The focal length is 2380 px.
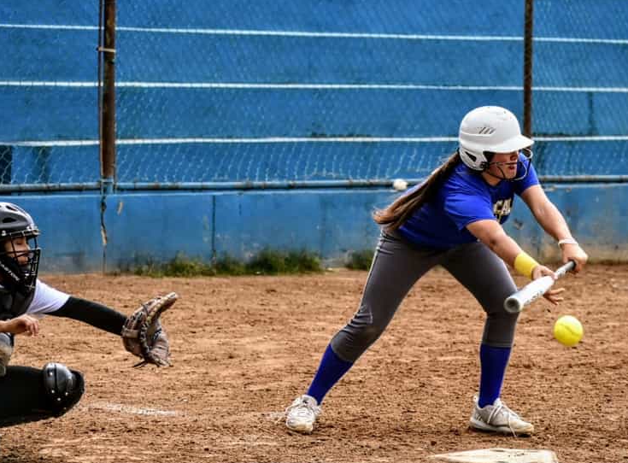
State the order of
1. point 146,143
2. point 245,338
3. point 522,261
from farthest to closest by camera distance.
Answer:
point 146,143 → point 245,338 → point 522,261

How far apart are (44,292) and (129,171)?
1252 centimetres

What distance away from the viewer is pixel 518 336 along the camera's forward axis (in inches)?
634

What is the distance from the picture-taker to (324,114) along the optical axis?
2532 centimetres

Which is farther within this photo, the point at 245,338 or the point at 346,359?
the point at 245,338

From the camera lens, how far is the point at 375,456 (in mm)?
10025

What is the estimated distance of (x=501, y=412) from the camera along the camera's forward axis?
11.0 meters

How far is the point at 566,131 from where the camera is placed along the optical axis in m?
27.1

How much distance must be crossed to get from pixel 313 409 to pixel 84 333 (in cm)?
476

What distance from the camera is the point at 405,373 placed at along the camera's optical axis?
13.7 metres

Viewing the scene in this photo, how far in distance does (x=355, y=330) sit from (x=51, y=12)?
1421 centimetres

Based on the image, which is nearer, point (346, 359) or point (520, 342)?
point (346, 359)

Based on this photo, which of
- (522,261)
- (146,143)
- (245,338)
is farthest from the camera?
(146,143)

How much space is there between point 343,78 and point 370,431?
15594mm

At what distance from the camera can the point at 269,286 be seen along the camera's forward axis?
19.4m

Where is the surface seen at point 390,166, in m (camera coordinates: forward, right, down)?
(24.28, 0.78, -0.67)

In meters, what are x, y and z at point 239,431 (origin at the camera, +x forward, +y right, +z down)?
(10.89, -0.34, 0.92)

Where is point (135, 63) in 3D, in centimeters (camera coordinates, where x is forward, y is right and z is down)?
(2438, -183, -172)

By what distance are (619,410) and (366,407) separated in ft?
4.23

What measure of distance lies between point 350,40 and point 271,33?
0.99 m

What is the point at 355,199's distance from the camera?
21.7m

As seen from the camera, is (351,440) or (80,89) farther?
(80,89)

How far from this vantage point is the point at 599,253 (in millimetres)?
23129
